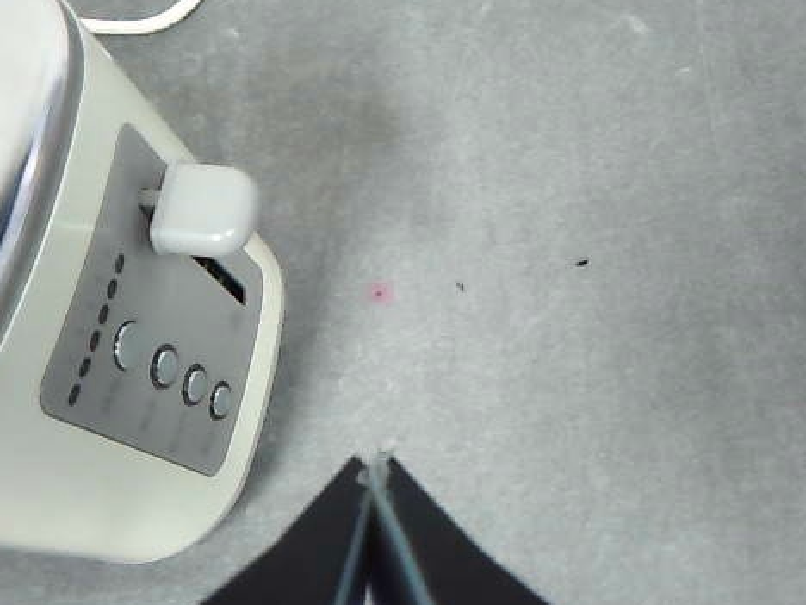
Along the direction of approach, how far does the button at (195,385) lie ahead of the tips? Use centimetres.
Approx. 12.1 centimetres.

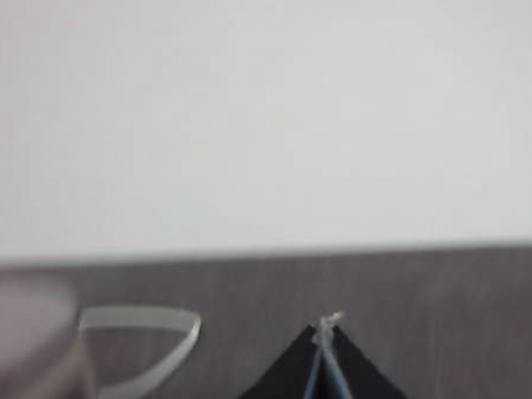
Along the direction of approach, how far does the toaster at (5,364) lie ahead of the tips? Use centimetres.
Approx. 5.7 centimetres.

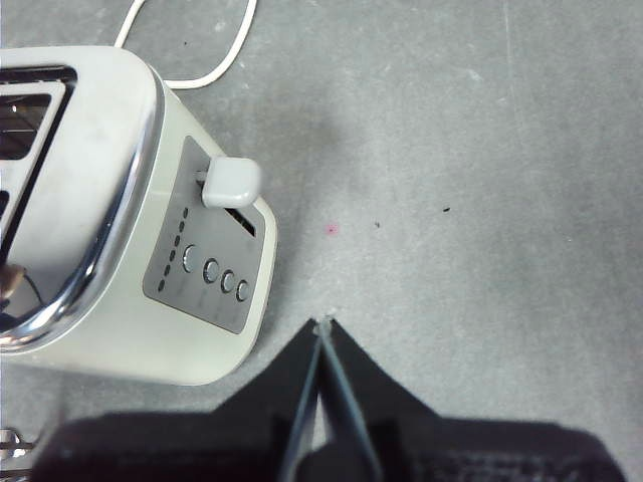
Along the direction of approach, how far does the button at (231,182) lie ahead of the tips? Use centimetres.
Approx. 11.4 centimetres.

